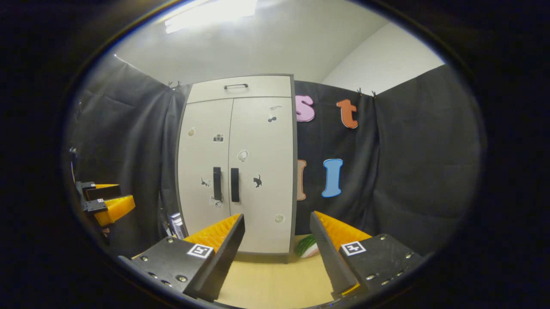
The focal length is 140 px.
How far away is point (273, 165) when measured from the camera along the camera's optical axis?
519mm

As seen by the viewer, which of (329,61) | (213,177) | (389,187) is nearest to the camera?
(213,177)

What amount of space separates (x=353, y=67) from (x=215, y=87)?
1859mm

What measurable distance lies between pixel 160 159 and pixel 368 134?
5.529 ft

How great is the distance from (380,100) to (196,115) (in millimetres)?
1439

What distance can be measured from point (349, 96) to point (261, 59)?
157.3cm

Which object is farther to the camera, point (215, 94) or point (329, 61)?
point (329, 61)

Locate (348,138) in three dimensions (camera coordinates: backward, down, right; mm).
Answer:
(-937, -167, 555)

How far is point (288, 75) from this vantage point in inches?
22.66

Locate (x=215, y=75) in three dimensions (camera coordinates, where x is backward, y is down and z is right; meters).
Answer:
(-1.827, -1.631, -1.059)

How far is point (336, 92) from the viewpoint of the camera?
0.967 meters

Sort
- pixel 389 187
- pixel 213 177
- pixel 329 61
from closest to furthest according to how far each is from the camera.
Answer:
1. pixel 213 177
2. pixel 389 187
3. pixel 329 61

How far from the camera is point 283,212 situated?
1.657 feet

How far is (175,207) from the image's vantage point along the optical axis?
2.584 feet

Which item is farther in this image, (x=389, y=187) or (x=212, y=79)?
(x=389, y=187)

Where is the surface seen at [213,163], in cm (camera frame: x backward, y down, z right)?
(-51.3, 2.5, -24.9)

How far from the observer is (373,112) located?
0.956m

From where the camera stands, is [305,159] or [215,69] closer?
[305,159]

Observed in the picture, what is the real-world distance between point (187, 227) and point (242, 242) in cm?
28.4

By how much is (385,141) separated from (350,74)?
50.17 inches

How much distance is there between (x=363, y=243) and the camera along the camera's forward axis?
65 millimetres

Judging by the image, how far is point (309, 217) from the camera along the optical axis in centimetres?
90.4

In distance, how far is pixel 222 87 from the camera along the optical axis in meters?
0.547
